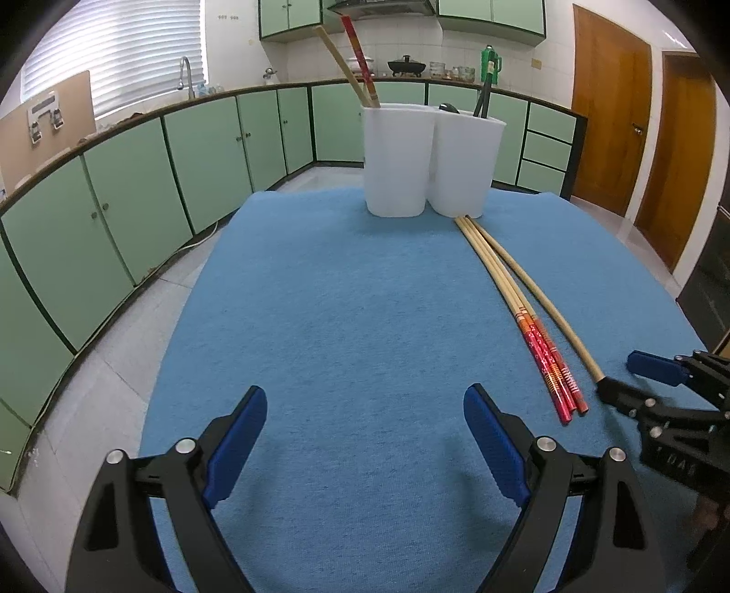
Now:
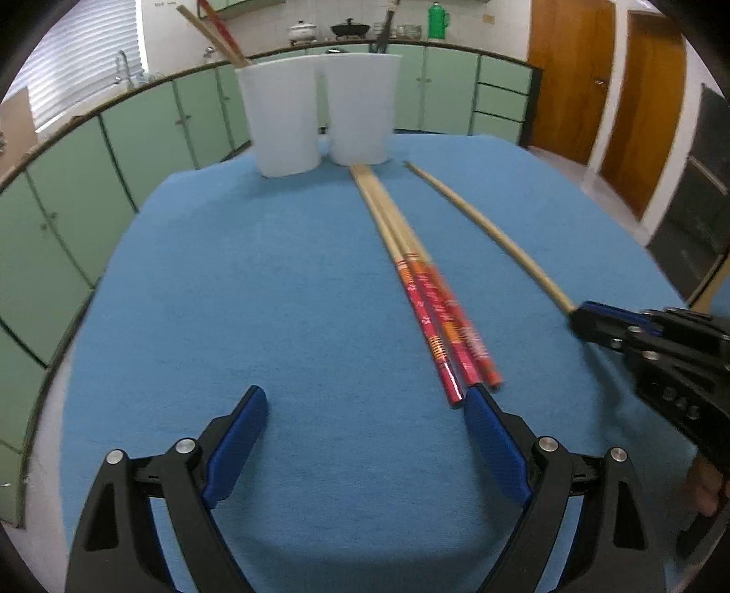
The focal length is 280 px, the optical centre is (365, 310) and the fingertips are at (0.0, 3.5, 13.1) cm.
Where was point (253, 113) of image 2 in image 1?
[373, 153]
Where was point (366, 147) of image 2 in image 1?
[467, 201]
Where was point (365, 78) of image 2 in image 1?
[476, 139]
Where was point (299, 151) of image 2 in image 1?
[411, 196]
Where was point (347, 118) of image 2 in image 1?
[454, 171]
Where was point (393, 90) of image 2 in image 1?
[496, 153]
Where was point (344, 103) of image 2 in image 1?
[453, 157]
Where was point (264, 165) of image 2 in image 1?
[374, 204]
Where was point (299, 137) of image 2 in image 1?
[413, 182]
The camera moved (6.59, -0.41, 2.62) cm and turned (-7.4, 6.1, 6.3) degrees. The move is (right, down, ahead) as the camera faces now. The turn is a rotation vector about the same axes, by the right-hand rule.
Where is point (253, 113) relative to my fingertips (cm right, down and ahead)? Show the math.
Match in image 1: (373, 153)
Lens distortion: too large to triangulate
Depth ≈ 18.5 cm
Right of the camera ≈ -9.7 cm
Down from the camera ≈ -17.1 cm
Offset = (right, down, depth) - fingertips = (-9.7, -17.1, 18.5) - (0.0, 3.5, 13.1) = (-9.7, -20.6, 5.4) cm
Would the fingertips close on that exact spot? no
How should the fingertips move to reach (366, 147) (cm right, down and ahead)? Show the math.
Match in image 1: (467, 201)
Lens distortion: too large to triangulate
Depth ≈ 24.2 cm
Right of the camera ≈ 0.1 cm
Down from the camera ≈ -16.0 cm
Offset = (right, down, depth) - fingertips = (0.1, -16.0, 24.2) - (0.0, 3.5, 13.1) = (0.1, -19.5, 11.1) cm
Would the fingertips close on that exact spot? no
